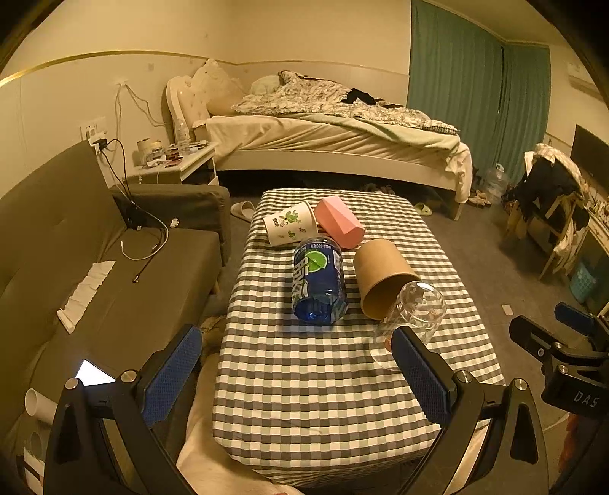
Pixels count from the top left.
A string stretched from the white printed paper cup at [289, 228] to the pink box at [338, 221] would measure 8.6 centimetres.
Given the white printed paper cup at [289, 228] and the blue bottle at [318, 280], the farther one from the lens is the white printed paper cup.
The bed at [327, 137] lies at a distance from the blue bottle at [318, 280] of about 126.2 centimetres.
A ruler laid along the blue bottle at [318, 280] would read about 11.8 centimetres.
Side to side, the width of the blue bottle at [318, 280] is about 6.3 centimetres.
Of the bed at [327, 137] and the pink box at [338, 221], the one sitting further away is the bed.
